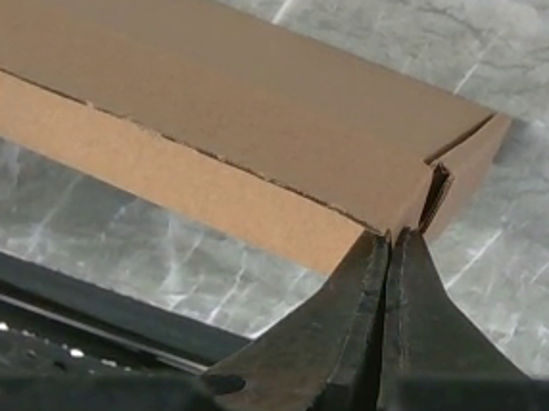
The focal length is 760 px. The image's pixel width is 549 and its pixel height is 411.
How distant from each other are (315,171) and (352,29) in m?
0.155

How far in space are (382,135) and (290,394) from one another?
0.372 ft

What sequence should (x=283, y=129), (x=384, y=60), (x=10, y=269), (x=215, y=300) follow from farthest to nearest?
(x=10, y=269) → (x=215, y=300) → (x=384, y=60) → (x=283, y=129)

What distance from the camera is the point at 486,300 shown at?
0.313m

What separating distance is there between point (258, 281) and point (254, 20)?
0.375ft

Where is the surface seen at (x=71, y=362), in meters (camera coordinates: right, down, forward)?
(-0.092, 0.073, 0.382)

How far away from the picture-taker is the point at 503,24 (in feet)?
0.918

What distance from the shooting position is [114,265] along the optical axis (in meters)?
0.362

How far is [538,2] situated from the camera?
0.897 feet

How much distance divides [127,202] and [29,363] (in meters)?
0.099

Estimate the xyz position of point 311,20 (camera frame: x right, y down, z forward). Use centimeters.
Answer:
(1.5, -7.5, 30.3)

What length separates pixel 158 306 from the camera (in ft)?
1.185

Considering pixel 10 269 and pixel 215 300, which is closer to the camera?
pixel 215 300

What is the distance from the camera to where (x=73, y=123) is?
172mm

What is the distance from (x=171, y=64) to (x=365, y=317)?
0.347 ft

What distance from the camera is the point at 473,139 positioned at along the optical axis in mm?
217

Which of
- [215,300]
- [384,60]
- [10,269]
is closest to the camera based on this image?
[384,60]

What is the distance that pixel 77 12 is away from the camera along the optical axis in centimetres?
20.1

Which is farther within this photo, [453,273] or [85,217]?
[85,217]

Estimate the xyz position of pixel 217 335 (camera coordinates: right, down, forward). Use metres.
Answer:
(-0.024, 0.058, 0.358)

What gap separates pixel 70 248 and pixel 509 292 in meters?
0.198

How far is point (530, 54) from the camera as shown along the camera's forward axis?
28.0 cm
